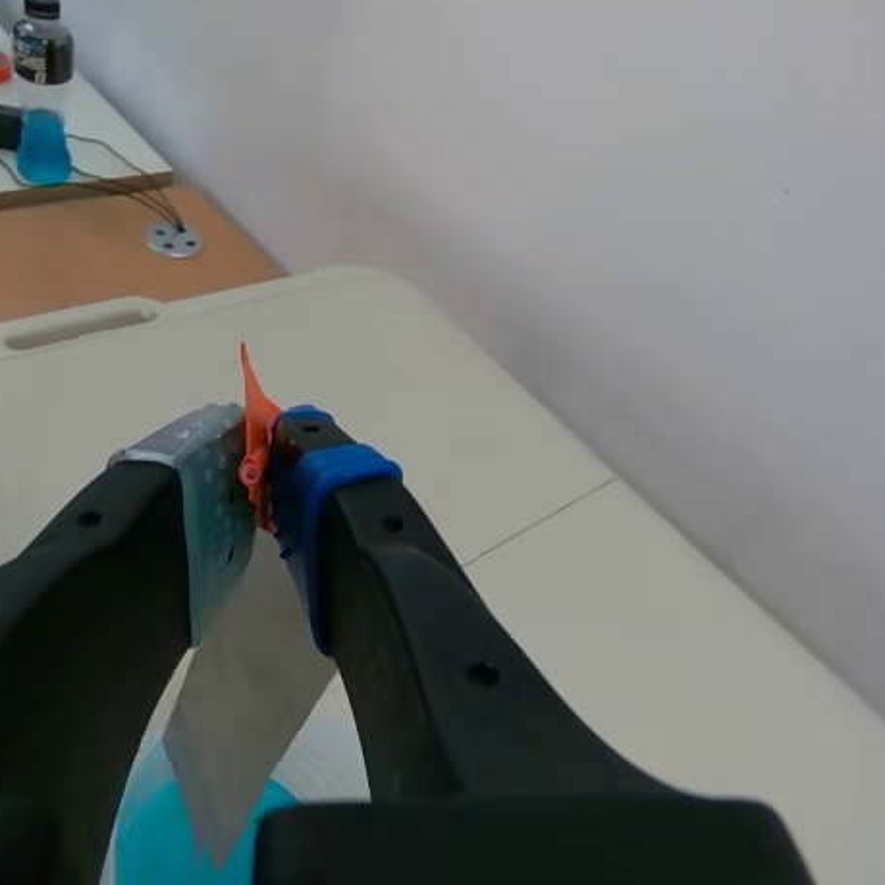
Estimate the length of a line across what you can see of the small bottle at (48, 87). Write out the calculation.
Physical size ≈ 5.7 cm
Endpoints: (20, 87), (68, 87)
Size in the image = 68 - 20 = 48 px
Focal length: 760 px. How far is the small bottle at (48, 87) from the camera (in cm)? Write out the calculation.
Distance from the camera = focal length * physical size / size in the image = 760 * 5.7 / 48 = 90.2 cm
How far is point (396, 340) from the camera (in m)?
0.572
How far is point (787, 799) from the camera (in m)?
0.384
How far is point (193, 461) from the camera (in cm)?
10.7
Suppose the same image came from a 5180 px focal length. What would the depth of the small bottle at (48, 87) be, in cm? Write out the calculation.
Distance from the camera = focal length * physical size / size in the image = 5180 * 5.7 / 48 = 615.1 cm
